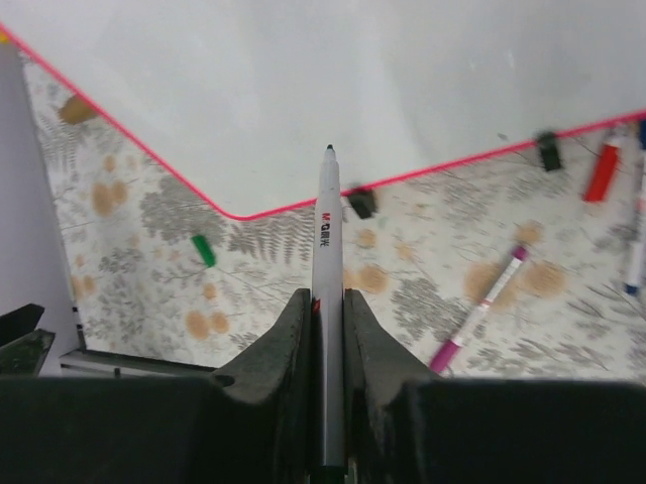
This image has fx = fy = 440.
point 193,232 behind point 639,208 (depth) = 226 mm
point 556,308 observed depth = 337 mm
camera range to point 390,73 = 276 mm
range to point 115,425 = 32 mm
more distant: point 294,372 or point 590,288 = point 590,288
Distance (point 390,73, point 639,208) = 195 mm
